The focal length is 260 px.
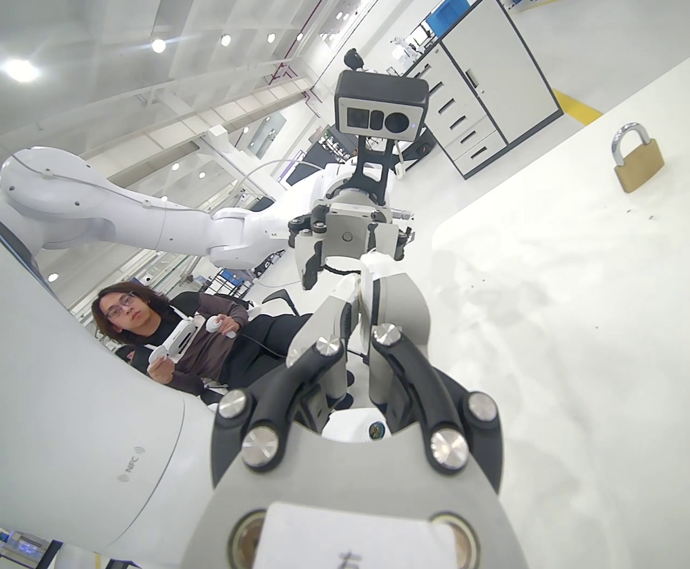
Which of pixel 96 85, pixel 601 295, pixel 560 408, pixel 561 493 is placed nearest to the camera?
pixel 561 493

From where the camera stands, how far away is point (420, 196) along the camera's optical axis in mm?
2705

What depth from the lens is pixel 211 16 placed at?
331.2 centimetres

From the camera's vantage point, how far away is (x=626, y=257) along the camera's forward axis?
0.710 feet

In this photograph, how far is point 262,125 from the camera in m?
5.315

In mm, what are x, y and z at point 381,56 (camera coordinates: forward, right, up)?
(4773, 573, 4146)

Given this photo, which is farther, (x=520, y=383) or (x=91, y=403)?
(x=91, y=403)

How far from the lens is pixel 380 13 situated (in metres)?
4.395

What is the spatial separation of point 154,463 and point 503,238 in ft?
1.768

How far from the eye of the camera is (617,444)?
150 millimetres

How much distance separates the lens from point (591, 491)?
0.475ft

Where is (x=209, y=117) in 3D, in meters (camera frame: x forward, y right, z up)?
(4.216, -2.436, 2.642)

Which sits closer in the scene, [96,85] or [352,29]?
[96,85]

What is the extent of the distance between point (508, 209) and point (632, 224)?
16.8cm

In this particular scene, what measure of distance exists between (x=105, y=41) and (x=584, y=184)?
436.7cm

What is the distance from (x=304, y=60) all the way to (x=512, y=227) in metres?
6.661

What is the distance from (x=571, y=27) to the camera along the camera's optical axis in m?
2.467

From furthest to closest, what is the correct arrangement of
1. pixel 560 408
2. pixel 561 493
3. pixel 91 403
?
pixel 91 403, pixel 560 408, pixel 561 493

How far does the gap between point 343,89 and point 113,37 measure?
4.266 meters

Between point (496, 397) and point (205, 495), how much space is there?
372mm

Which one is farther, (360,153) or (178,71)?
(178,71)

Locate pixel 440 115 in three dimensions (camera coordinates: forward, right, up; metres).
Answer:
(1.937, 0.680, 1.200)

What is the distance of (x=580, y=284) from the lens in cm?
23.6
